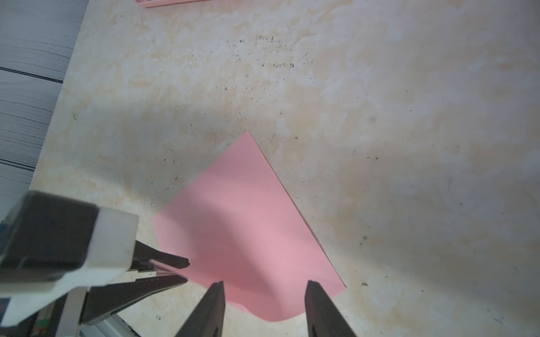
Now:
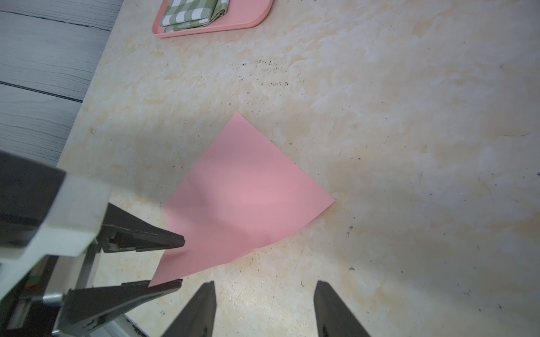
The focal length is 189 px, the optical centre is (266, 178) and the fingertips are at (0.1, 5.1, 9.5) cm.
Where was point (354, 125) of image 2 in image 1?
[372, 118]
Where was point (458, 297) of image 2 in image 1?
[488, 322]
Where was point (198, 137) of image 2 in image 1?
[191, 127]
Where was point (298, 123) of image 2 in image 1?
[305, 114]
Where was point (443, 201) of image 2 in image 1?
[476, 212]
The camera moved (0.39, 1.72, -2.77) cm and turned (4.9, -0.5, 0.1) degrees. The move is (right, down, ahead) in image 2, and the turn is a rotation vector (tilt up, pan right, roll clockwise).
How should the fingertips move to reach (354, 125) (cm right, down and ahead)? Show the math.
In image 1: (372, 118)
Lens distortion: small
Without the rotation = (372, 118) rotated by (-4.9, 0.5, -0.1) degrees = (372, 135)
Shift in x = 372 - 354 = 18 px
Pixels from centre = 372 - 266 = 106 px
Depth = (focal length * move right - pixels from centre * move ahead) / shift = (189 * 0.39 - 106 * (-2.77)) / 18 = (73.71 - (-293.62)) / 18 = 367.33 / 18 = 20.4 cm
Right of the camera ~ 9.6 cm
Down from the camera ~ -5.3 cm
Offset = (right, down, depth) - fingertips = (9.6, -5.3, 20.4) - (0.1, 5.1, 9.5) = (9.5, -10.4, 10.9) cm
Between the fingers? no
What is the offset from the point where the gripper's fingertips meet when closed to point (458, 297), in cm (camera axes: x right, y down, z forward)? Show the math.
In image 1: (488, 322)
Lens distortion: small
Without the rotation = (488, 322) rotated by (-4.9, 0.5, -0.1) degrees = (509, 351)
Shift in y = 351 - 297 = 54 px
Pixels from centre = 351 - 178 = 173 px
Depth = (focal length * move down - pixels from centre * move ahead) / shift = (189 * 1.72 - 173 * (-2.77)) / 54 = (325.08 - (-479.21)) / 54 = 804.29 / 54 = 14.9 cm
Right of the camera ~ 15.2 cm
Down from the camera ~ 8.7 cm
Offset = (right, down, depth) - fingertips = (15.2, 8.7, 14.9) - (0.1, 5.1, 9.5) = (15.1, 3.6, 5.4) cm
Between the fingers? no
